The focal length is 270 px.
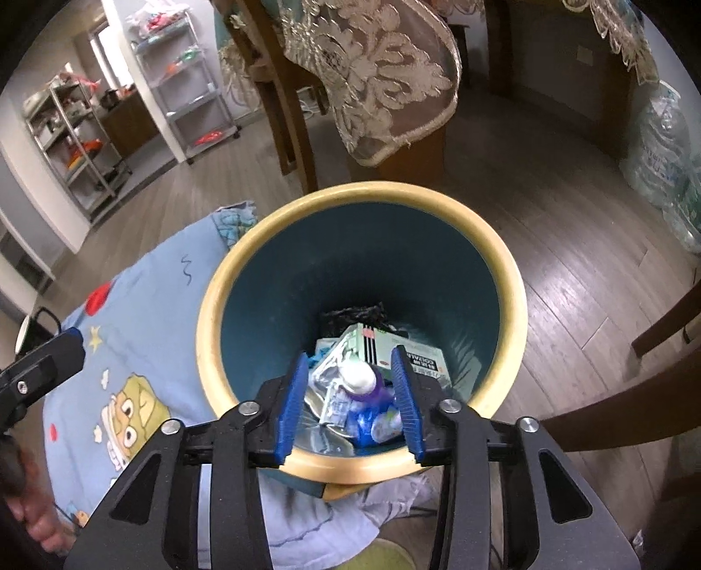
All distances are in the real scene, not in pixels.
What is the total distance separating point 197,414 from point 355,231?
24.0cm

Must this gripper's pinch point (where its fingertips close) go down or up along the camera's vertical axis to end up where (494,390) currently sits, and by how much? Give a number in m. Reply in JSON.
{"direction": "down", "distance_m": 0.022}

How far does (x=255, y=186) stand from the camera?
843 mm

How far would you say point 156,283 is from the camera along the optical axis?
297 millimetres

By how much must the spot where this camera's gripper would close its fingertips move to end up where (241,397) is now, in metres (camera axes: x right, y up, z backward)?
(-0.086, -0.047, -0.055)

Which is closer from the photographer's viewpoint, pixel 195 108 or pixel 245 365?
pixel 245 365

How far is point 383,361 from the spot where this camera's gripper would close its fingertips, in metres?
0.17

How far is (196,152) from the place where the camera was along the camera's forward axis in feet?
3.90

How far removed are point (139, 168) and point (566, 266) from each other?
2.93 meters

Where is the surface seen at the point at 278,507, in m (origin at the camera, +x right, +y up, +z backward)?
(-0.053, -0.159, -0.144)

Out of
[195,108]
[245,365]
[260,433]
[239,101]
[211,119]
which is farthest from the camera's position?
[211,119]

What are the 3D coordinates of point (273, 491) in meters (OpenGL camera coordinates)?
(-0.057, -0.148, -0.152)

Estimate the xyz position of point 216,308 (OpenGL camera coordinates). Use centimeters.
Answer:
(-11.8, -1.6, -21.6)

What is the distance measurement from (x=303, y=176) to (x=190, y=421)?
1.719ft

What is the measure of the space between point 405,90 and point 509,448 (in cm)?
24.0

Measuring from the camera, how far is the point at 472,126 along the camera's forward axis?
0.83m

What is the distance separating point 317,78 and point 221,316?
1.455 feet

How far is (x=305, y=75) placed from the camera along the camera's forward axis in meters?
0.37

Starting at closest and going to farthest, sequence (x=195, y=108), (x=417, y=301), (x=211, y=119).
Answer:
1. (x=417, y=301)
2. (x=195, y=108)
3. (x=211, y=119)

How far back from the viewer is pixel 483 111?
902 mm

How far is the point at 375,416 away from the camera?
0.713 feet

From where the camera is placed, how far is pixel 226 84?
63.9cm

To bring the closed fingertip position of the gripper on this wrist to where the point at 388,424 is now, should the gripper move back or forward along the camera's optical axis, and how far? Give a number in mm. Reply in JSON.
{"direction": "forward", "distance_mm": 80}

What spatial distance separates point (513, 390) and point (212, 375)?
419mm

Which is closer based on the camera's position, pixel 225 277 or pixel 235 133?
pixel 225 277

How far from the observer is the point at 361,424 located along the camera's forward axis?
215mm

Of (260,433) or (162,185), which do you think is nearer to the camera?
(260,433)
